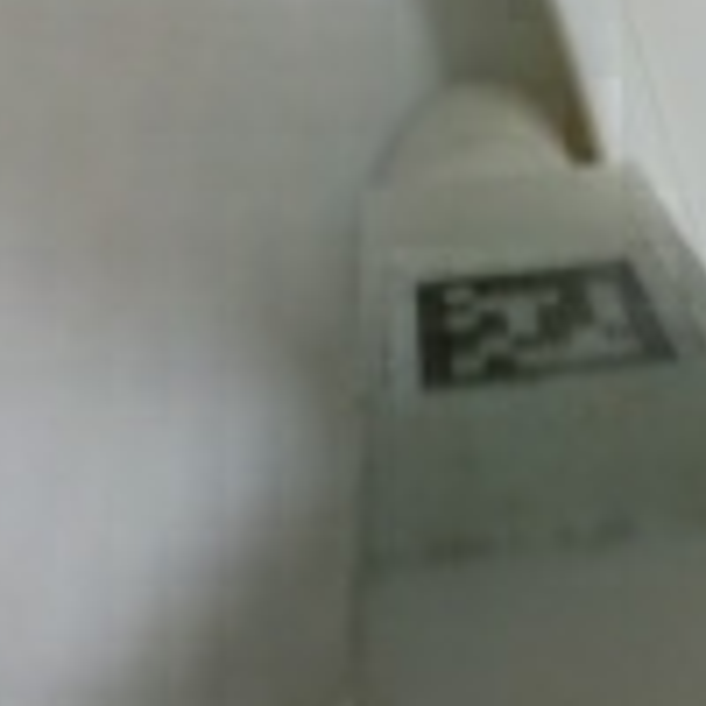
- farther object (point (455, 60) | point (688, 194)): point (455, 60)
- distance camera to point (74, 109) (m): 0.155
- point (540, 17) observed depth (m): 0.152
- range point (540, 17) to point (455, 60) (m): 0.012
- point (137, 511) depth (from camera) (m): 0.164
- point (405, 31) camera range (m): 0.152
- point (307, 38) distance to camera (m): 0.153
